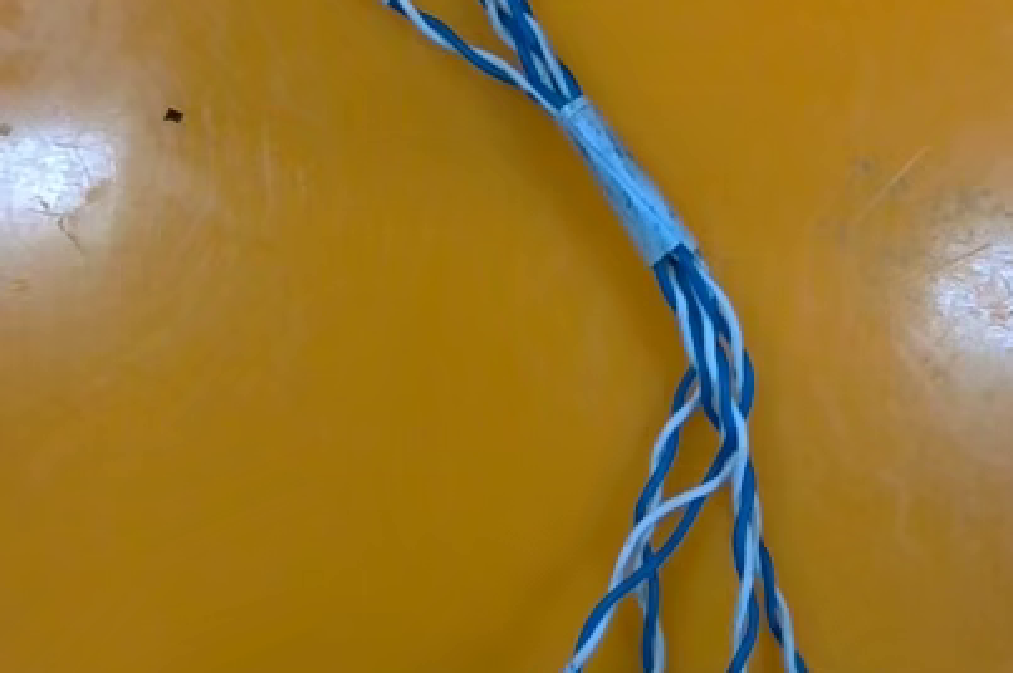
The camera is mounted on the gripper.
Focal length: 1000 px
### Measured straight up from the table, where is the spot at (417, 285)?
It's 0.0 cm up.

